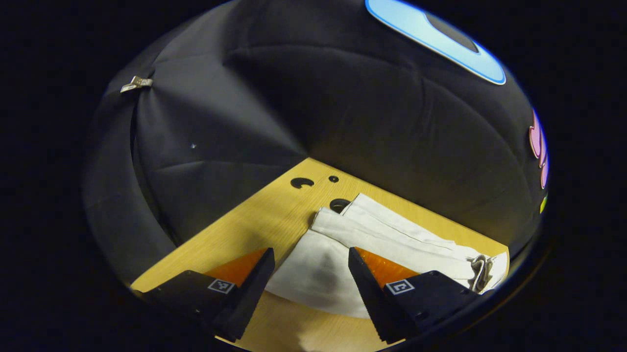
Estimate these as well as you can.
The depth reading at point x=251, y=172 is 0.37 metres.
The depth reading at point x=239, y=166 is 0.36 metres.
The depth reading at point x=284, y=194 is 0.25 metres.
